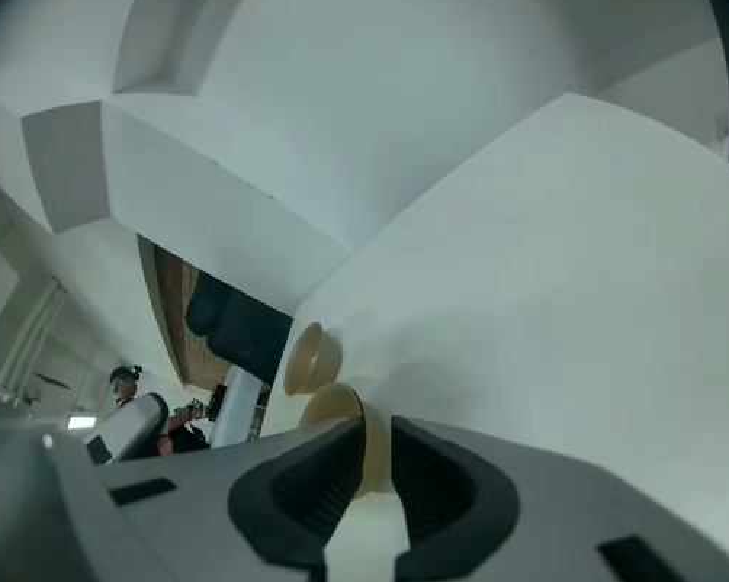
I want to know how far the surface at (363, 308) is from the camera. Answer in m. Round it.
It's about 0.34 meters away.
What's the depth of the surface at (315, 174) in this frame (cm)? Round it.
Looks like 38 centimeters.
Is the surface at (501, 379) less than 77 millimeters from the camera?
No
